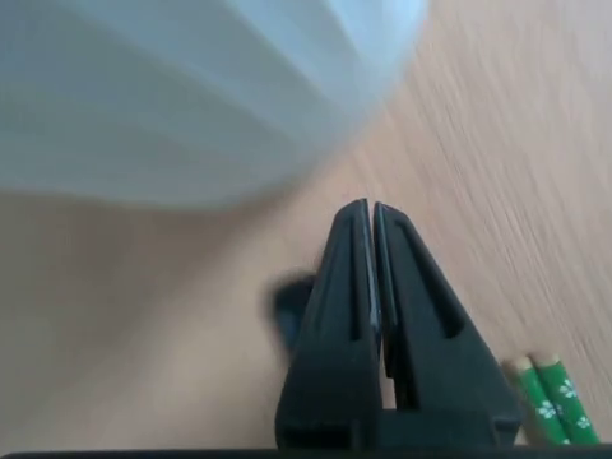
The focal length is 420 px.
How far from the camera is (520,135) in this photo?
121 mm

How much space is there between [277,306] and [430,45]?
99mm

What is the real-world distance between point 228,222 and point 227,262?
1.4 cm

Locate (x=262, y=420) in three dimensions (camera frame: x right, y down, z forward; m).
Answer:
(-0.016, 0.069, 0.151)

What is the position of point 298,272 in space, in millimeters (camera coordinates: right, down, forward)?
(-2, 15, 141)

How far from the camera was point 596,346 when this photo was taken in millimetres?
112

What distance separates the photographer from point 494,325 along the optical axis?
119 mm

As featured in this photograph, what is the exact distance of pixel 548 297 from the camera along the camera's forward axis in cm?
11.6

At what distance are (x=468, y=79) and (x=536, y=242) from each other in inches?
2.14

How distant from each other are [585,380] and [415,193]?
74mm

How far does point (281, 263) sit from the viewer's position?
14.3 cm

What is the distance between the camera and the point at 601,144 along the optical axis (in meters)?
0.115

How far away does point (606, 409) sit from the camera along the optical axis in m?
0.110

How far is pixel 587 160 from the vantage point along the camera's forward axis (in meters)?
0.116

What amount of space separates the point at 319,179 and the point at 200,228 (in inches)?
1.86

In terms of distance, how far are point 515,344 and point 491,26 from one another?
0.097m

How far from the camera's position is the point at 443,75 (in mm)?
128

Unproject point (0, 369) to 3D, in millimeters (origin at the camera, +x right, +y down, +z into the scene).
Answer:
(-114, 53, 164)
